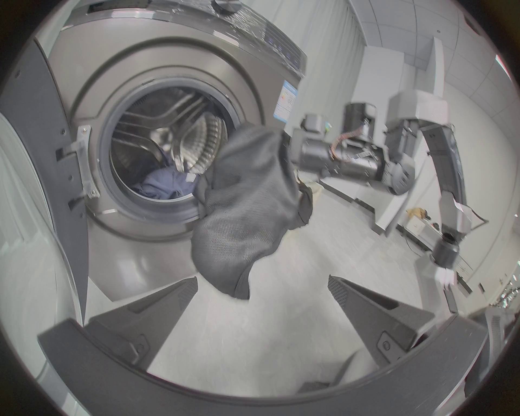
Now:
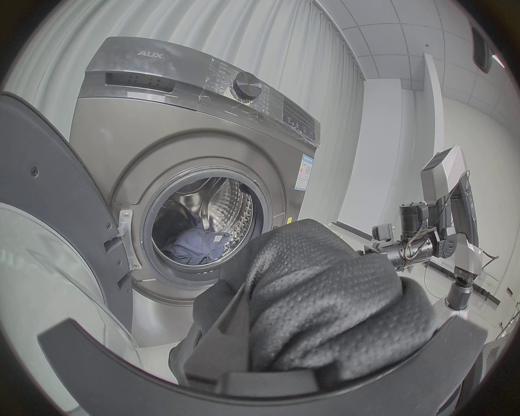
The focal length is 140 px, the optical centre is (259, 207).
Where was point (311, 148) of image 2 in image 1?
[295, 77]
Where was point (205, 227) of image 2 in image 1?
[179, 169]
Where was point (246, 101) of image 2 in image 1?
[224, 16]
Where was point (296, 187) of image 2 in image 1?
[276, 115]
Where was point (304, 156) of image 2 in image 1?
[286, 83]
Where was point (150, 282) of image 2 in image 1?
[111, 215]
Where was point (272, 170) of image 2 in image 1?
[248, 89]
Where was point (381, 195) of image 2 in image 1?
hidden
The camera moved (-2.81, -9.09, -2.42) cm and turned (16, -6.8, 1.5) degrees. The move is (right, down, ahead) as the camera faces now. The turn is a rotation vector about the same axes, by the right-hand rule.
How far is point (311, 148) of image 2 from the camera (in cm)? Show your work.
Same point in image 1: (295, 77)
Lens distortion: too large to triangulate
Estimated depth ≈ 41.2 cm
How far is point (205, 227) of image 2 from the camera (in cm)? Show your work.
Same point in image 1: (179, 169)
Lens distortion: too large to triangulate
Estimated depth ≈ 61.4 cm
